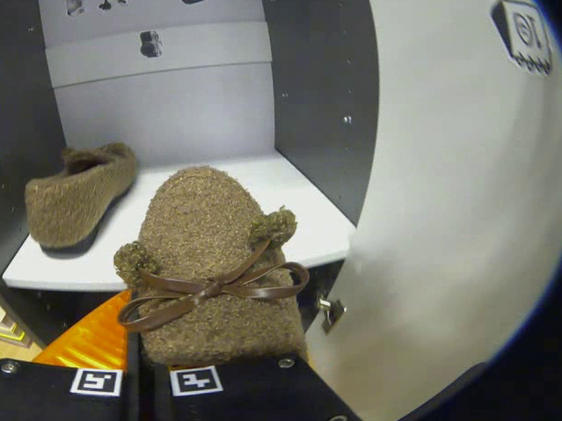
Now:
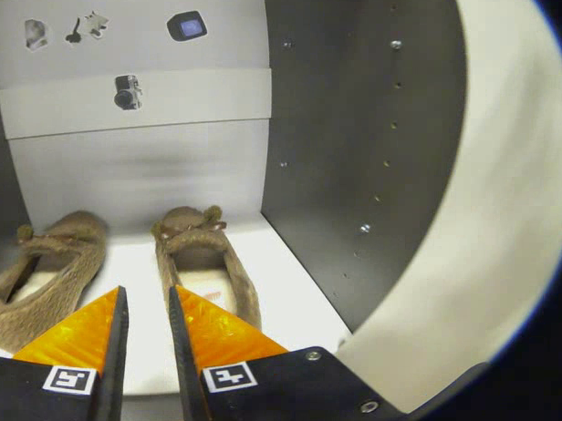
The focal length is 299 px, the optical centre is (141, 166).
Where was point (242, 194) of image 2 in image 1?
[255, 124]
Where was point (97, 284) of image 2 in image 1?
[125, 202]
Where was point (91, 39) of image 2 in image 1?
[119, 6]
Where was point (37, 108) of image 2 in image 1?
[78, 61]
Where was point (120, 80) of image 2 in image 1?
[144, 35]
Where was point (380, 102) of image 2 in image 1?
[335, 23]
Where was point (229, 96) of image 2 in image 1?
[234, 44]
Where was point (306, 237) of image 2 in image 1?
[308, 153]
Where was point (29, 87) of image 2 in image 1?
[71, 45]
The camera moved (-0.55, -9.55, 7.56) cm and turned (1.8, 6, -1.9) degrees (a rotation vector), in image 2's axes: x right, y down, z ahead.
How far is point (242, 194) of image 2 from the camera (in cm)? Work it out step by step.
Same point in image 1: (255, 124)
Lens distortion: too large to triangulate
Depth ≈ 40.6 cm
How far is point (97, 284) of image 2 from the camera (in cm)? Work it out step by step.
Same point in image 1: (125, 202)
Lens distortion: too large to triangulate
Depth ≈ 31.8 cm
